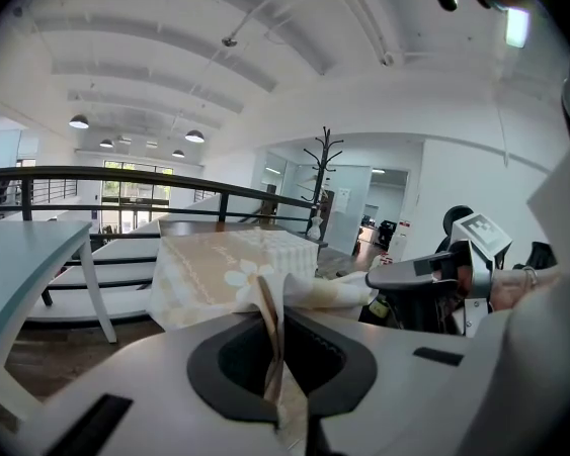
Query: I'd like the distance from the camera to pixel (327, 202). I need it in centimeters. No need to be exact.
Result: 224
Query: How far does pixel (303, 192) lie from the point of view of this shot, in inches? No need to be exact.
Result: 177
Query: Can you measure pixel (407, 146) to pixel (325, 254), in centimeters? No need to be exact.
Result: 311
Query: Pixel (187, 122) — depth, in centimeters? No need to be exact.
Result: 392
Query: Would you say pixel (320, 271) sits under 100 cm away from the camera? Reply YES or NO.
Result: NO
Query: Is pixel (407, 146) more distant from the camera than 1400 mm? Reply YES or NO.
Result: YES
